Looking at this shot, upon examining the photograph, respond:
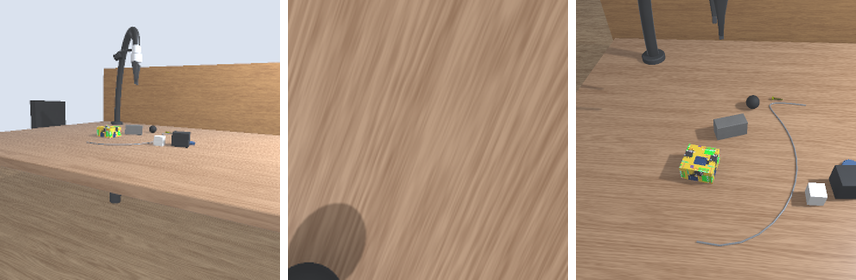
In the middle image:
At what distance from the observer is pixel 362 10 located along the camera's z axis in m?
0.388

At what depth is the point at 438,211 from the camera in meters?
0.427

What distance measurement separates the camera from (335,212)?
1.371ft

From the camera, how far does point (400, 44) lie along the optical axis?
0.396m

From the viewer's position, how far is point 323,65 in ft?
1.289

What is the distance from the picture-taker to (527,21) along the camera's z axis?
0.403 meters

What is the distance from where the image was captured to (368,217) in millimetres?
422
